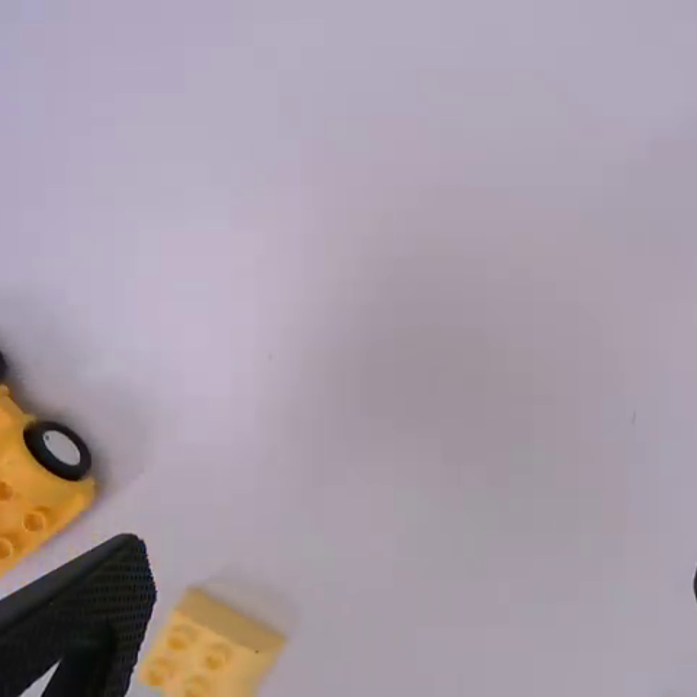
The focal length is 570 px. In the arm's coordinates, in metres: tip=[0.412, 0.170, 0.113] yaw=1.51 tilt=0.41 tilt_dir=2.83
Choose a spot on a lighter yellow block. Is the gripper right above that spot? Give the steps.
Lighter yellow block: at (211, 652)
Spot straight below the gripper: (385, 418)
Error right in the image: about -0.071 m
Error up in the image: about -0.088 m
Image right, in the arm's axes = (cos(yaw), sin(yaw)) = (cos(1.51), sin(1.51)) = (0.061, 0.998)
Image up, in the arm's axes = (-sin(yaw), cos(yaw)) = (-0.998, 0.061)
Move = error right * image right + error up * image up = -0.071 * (0.061, 0.998) + (-0.088) * (-0.998, 0.061) = (0.083, -0.076) m
Target = tip + move = (0.412, 0.170) + (0.083, -0.076) = (0.495, 0.094) m
Distance to move = sqrt(0.083^2 + (-0.076)^2) = 0.113 m
Lined up (within 0.02 m)? 0.113 >= 0.02, so no
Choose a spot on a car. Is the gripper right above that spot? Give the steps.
Car: at (21, 465)
Spot straight below the gripper: (385, 418)
Error right in the image: about -0.133 m
Error up in the image: about -0.010 m
Image right, in the arm's axes = (cos(yaw), sin(yaw)) = (cos(1.51), sin(1.51)) = (0.061, 0.998)
Image up, in the arm's axes = (-sin(yaw), cos(yaw)) = (-0.998, 0.061)
Move = error right * image right + error up * image up = -0.133 * (0.061, 0.998) + (-0.010) * (-0.998, 0.061) = (0.002, -0.133) m
Target = tip + move = (0.412, 0.170) + (0.002, -0.133) = (0.414, 0.037) m
Distance to move = sqrt(0.002^2 + (-0.133)^2) = 0.133 m
Lined up (within 0.02 m)? 0.133 >= 0.02, so no
